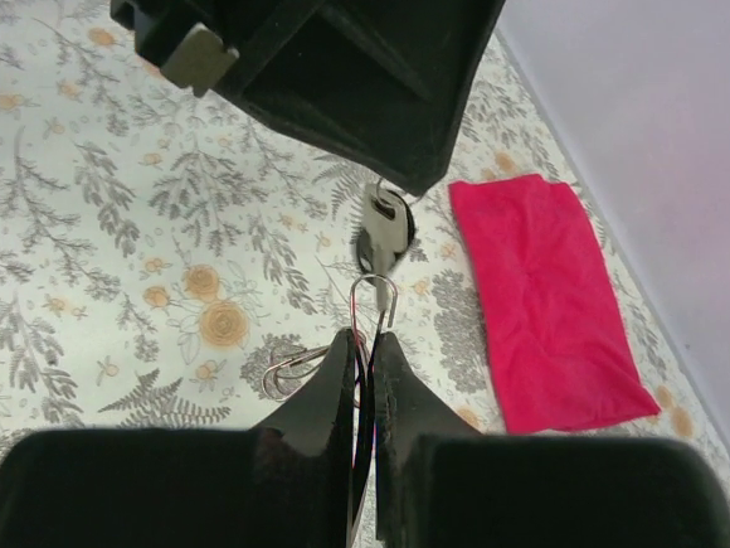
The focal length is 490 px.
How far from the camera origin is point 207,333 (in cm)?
40.9

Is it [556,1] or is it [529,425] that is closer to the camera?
[529,425]

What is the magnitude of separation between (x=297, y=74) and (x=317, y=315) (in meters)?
0.365

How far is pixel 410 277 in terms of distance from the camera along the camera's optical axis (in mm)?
511

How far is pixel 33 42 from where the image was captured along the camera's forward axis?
426 mm

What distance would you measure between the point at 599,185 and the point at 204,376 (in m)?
0.583

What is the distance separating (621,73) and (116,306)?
632mm

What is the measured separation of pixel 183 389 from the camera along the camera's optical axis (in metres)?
0.387

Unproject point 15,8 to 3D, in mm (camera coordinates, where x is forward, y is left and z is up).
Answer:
(430, 303, 231)

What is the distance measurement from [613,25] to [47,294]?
0.677m

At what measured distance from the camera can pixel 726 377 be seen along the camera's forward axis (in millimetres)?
635

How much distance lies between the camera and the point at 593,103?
25.95 inches

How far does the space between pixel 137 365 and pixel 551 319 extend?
1.391 feet

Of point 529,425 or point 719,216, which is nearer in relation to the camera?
point 529,425

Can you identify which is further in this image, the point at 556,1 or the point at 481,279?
the point at 556,1

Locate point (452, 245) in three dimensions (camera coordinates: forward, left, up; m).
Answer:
(0.548, -0.097, 0.032)

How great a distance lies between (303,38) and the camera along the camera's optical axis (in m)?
0.095

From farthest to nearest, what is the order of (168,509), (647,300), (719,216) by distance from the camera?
(647,300) > (719,216) > (168,509)

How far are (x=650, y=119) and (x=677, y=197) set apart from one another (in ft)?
0.341

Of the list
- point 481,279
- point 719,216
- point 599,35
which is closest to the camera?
point 481,279

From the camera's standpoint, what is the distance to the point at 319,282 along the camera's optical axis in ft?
1.530

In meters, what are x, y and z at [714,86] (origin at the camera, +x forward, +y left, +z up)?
(0.541, -0.390, 0.209)

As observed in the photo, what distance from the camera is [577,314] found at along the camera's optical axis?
22.51 inches
